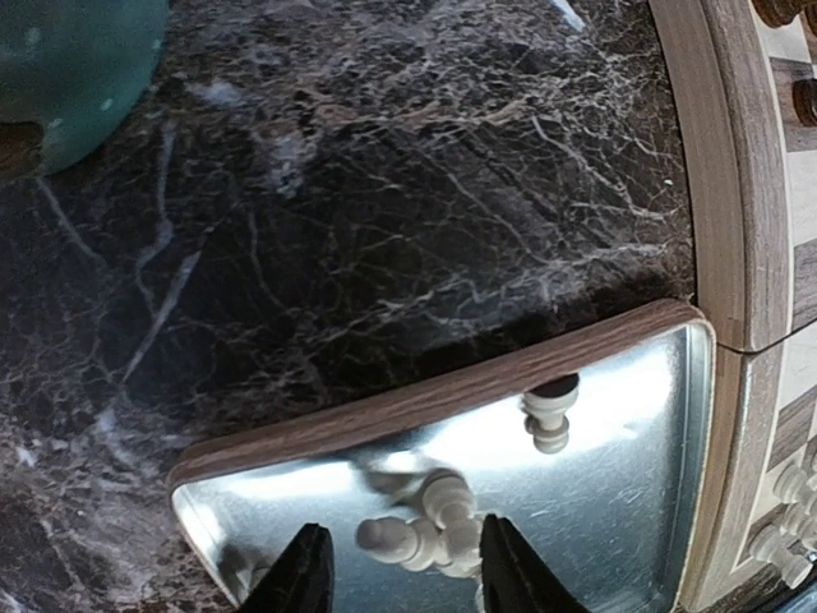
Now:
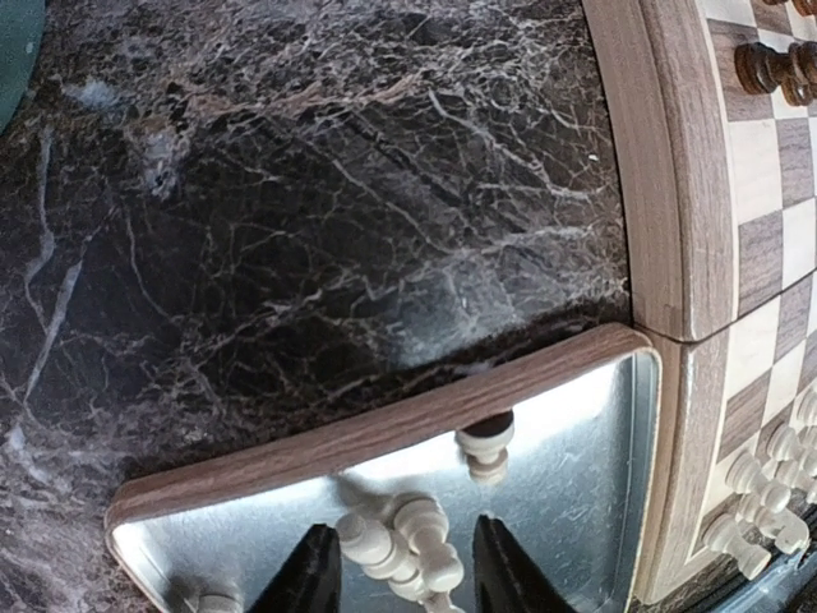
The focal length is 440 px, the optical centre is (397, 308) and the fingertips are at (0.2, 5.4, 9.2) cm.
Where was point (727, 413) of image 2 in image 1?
[778, 422]
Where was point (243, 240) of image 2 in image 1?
[362, 241]
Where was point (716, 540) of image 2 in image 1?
[761, 551]
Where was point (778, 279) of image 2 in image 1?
out of view
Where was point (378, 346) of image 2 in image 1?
[478, 346]
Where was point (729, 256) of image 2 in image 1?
[785, 274]
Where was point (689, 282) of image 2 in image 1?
[751, 298]
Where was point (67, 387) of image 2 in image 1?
[170, 372]
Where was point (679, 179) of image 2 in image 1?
[745, 203]
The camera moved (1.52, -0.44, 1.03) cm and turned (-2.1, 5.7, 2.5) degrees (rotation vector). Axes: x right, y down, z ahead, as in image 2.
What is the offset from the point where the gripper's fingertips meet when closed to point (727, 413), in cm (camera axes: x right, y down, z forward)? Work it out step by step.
In image 1: (778, 422)
Lens distortion: too large to triangulate
Estimated depth: about 11.8 cm
Right of the camera: about 11.3 cm
Down from the camera: about 3.6 cm
Offset = (right, down, depth) - fingertips = (11.3, 3.6, 11.8) - (0.2, 5.4, 9.2) = (11.1, -1.8, 2.6) cm
Between the fingers? no
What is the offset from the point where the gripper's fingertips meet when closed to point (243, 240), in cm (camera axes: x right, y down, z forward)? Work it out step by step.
In image 1: (362, 241)
Lens distortion: too large to triangulate
Estimated depth: about 9.4 cm
Right of the camera: about -3.5 cm
Down from the camera: about -1.5 cm
Offset = (right, down, depth) - fingertips = (-3.5, -1.5, 9.4) - (0.2, 5.4, 9.2) = (-3.7, -6.9, 0.2) cm
Between the fingers? no
